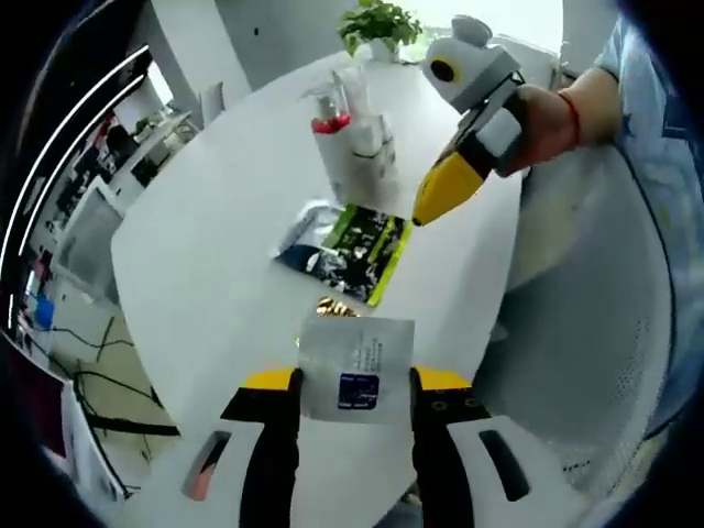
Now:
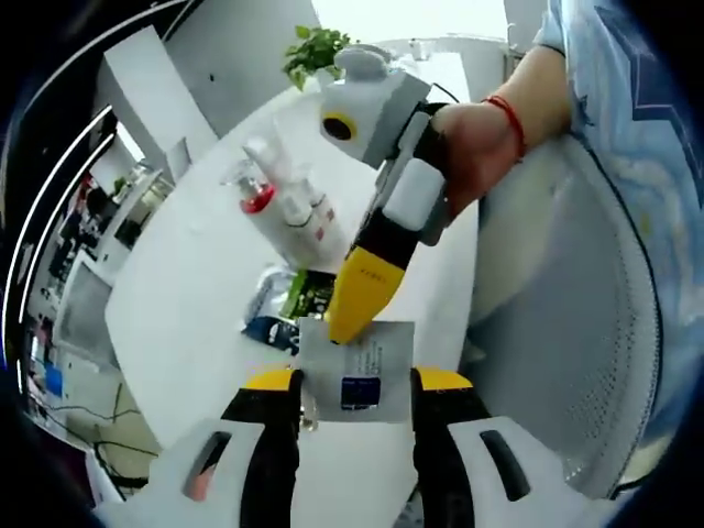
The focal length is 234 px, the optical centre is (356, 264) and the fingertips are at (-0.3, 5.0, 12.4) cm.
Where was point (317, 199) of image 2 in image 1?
[388, 137]
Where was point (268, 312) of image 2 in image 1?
[309, 242]
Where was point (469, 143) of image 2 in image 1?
[543, 116]
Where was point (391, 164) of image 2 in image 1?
[478, 110]
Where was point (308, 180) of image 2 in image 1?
[383, 118]
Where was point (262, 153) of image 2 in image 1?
[348, 81]
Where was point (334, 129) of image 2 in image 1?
[440, 70]
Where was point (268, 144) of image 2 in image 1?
[354, 76]
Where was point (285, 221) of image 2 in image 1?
[353, 150]
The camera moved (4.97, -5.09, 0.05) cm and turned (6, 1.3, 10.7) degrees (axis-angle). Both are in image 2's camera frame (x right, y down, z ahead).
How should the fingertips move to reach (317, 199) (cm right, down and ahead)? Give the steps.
Match in image 1: (388, 137)
Lens distortion: significant, but it mostly cancels in the depth
With the camera's turn undone = (388, 137) rotated by (-6, -1.3, -10.7) degrees = (361, 164)
Parallax in x = 361 - 317 = 44 px
Pixels from centre = 361 - 356 = 5 px
Depth = (focal length * move right - pixels from centre * move ahead) / parallax = (234 * 4.97 - 5 * 0.05) / 44 = (1162.98 - 0.25) / 44 = 1162.73 / 44 = 26.4 cm
Right of the camera ~ -4.6 cm
Down from the camera ~ -7.5 cm
From the fingertips = (right, down, depth) - fingertips = (-4.6, -7.5, 26.4) - (-0.3, 5.0, 12.4) = (-4.3, -12.5, 14.0) cm
Between the fingers? no
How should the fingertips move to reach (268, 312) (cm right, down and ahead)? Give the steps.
Match in image 1: (309, 242)
Lens distortion: too large to triangulate
Depth by eye ~ 29.3 cm
Right of the camera ~ -11.7 cm
Down from the camera ~ 6.6 cm
From the fingertips = (right, down, depth) - fingertips = (-11.7, 6.6, 29.3) - (-0.3, 5.0, 12.4) = (-11.4, 1.6, 16.9) cm
Between the fingers? no
